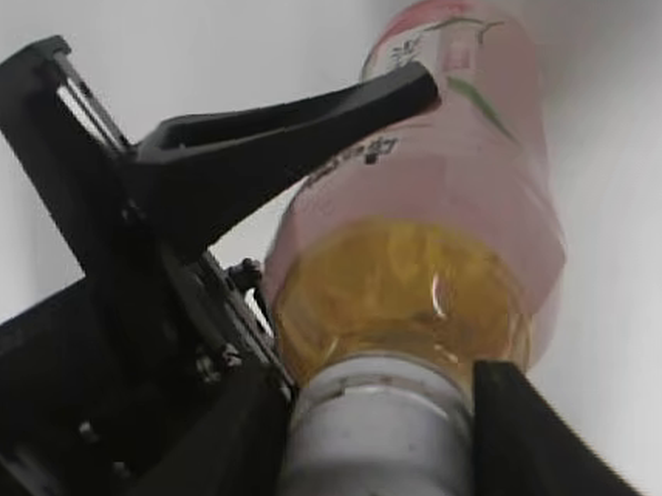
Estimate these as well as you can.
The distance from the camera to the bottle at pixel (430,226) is 5.2 inches.
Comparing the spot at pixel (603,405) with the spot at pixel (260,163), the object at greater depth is the spot at pixel (603,405).
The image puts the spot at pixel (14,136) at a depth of 6.9 inches.
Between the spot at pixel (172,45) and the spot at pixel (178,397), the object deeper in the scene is the spot at pixel (172,45).
